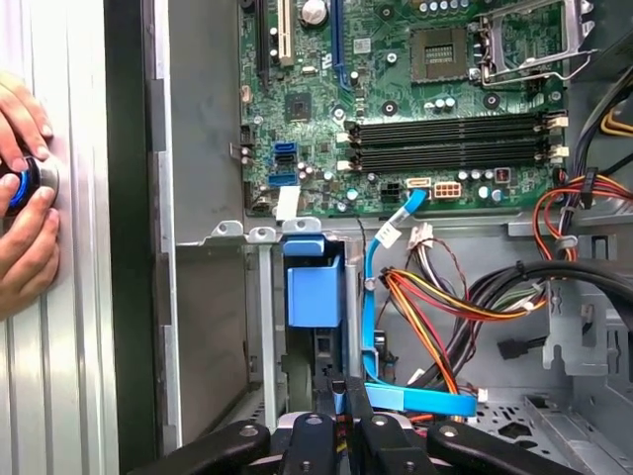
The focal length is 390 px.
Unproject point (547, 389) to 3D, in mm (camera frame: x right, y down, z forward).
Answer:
(179, 114, 300)

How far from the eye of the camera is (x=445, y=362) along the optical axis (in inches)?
9.48

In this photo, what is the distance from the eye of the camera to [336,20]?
30.6 centimetres

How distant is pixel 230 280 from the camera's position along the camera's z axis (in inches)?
11.91

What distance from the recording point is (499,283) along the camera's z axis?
0.848 feet

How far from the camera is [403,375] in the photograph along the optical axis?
0.318 meters

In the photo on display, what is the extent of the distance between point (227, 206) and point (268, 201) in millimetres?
36

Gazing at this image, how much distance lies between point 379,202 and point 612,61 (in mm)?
182

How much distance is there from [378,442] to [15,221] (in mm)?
375

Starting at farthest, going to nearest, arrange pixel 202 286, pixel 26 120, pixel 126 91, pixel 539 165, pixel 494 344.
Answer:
pixel 26 120 → pixel 494 344 → pixel 539 165 → pixel 202 286 → pixel 126 91

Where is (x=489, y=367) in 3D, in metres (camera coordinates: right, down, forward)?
(0.137, 0.099, 0.308)

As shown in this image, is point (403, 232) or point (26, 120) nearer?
point (403, 232)

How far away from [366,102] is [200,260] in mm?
176

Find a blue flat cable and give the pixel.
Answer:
(370, 326)

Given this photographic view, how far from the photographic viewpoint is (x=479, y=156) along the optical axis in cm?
28.8

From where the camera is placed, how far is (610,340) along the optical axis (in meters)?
0.238

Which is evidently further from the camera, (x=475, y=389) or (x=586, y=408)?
(x=475, y=389)

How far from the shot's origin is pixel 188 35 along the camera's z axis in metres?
0.247
